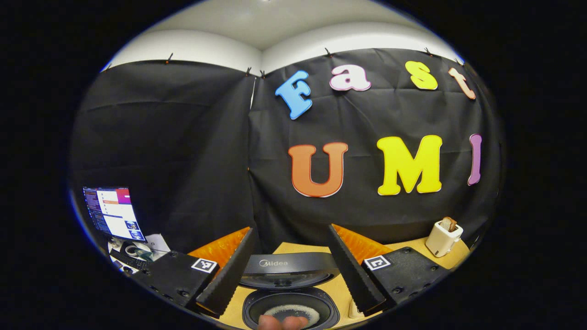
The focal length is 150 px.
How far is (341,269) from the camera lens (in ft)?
0.270

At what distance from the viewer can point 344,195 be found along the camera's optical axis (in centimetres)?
61.6

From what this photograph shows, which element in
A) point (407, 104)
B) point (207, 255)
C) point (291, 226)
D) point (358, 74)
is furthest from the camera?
point (291, 226)

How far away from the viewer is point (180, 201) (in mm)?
587

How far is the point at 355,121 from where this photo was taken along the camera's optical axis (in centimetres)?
58.8

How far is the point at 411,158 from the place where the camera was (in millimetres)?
449

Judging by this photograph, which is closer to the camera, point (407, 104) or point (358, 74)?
point (407, 104)

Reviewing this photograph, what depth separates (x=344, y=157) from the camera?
0.626 metres

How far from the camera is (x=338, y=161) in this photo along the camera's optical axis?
640 millimetres

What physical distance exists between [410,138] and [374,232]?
50.1cm

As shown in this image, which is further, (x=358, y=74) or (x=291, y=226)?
(x=291, y=226)

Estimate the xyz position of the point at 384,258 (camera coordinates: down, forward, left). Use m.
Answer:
(0.066, 0.060, -0.058)

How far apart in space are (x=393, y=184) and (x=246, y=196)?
772mm

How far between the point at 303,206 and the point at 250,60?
5.427 feet

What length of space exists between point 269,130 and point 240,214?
23.00 inches

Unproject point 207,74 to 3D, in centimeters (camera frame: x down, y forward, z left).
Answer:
(-62.3, 59.0, 50.9)

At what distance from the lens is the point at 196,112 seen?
60.5 cm
